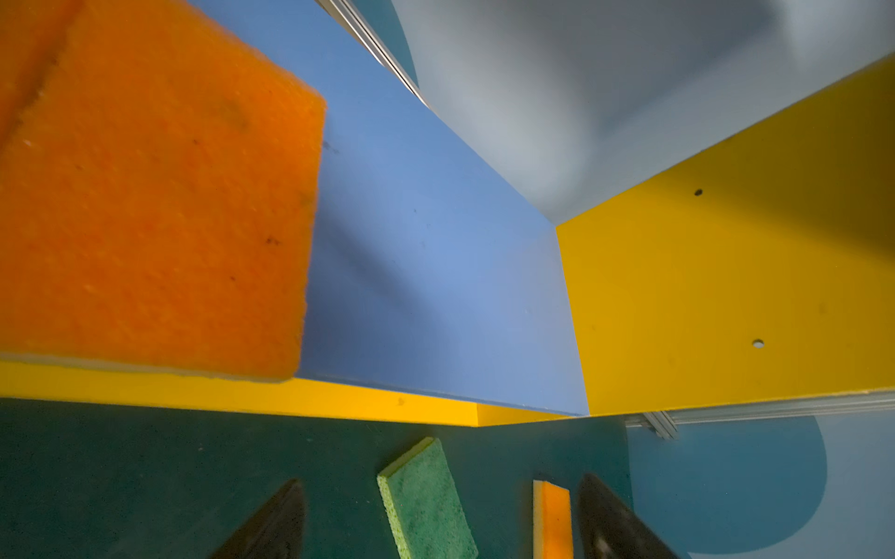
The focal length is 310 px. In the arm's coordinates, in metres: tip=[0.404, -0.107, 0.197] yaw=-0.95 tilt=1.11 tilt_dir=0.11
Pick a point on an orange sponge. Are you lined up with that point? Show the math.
Orange sponge: at (160, 158)
Spot straight below the gripper: (244, 480)
Error right in the image: about -0.086 m
Error up in the image: about 0.081 m
Image right, in the arm's axes = (cos(yaw), sin(yaw)) = (cos(-0.95), sin(-0.95)) = (0.582, -0.813)
Image up, in the arm's axes = (-sin(yaw), cos(yaw)) = (0.813, 0.582)
Move = error right * image right + error up * image up = -0.086 * (0.582, -0.813) + 0.081 * (0.813, 0.582) = (0.016, 0.117) m
New position = tip + move = (0.404, -0.107) + (0.016, 0.117) = (0.420, 0.010) m
Distance to move = sqrt(0.016^2 + 0.117^2) = 0.118 m
Lined up (within 0.02 m)? 0.118 >= 0.02, so no
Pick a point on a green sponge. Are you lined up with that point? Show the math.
Green sponge: at (427, 519)
Spot straight below the gripper: (244, 480)
Error right in the image: about 0.150 m
Error up in the image: about -0.033 m
Image right, in the arm's axes = (cos(yaw), sin(yaw)) = (cos(-0.95), sin(-0.95)) = (0.582, -0.813)
Image up, in the arm's axes = (-sin(yaw), cos(yaw)) = (0.813, 0.582)
Move = error right * image right + error up * image up = 0.150 * (0.582, -0.813) + (-0.033) * (0.813, 0.582) = (0.060, -0.141) m
New position = tip + move = (0.404, -0.107) + (0.060, -0.141) = (0.464, -0.248) m
Distance to move = sqrt(0.060^2 + (-0.141)^2) = 0.153 m
Lined up (within 0.02 m)? 0.153 >= 0.02, so no
